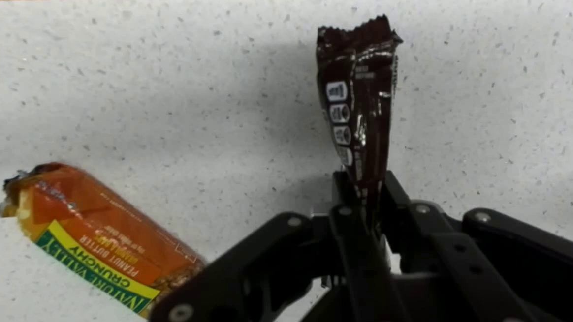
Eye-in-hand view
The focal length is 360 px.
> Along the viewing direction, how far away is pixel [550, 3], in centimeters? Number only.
16.0
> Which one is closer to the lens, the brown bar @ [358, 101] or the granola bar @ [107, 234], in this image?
brown bar
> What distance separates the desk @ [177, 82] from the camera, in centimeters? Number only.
18.3
